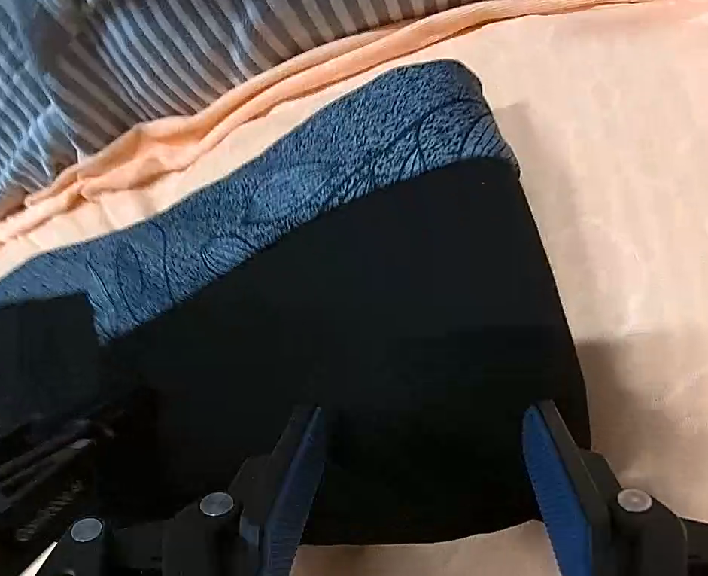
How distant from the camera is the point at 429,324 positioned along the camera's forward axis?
13.1 cm

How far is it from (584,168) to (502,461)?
0.421ft

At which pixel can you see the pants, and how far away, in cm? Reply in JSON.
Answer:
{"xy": [359, 311], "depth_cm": 14.3}

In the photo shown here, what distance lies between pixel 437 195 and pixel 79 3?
241mm

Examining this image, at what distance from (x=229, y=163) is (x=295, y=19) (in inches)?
4.07

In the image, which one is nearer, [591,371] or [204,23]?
[591,371]

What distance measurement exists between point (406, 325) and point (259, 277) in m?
0.059

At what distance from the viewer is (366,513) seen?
131mm

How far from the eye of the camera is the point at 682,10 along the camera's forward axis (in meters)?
0.168

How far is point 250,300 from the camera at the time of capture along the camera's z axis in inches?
6.48

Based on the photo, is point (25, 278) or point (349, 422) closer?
point (349, 422)

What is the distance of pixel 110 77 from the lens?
24.8 cm

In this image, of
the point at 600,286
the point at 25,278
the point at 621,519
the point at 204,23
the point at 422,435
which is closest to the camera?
the point at 621,519

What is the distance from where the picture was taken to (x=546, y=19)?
0.196 meters

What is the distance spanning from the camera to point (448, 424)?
0.401 feet

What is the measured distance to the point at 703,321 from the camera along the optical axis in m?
0.132

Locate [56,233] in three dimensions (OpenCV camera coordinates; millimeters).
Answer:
(-254, -46, 332)

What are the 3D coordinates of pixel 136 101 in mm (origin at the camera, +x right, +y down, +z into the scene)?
(-149, -122, 268)
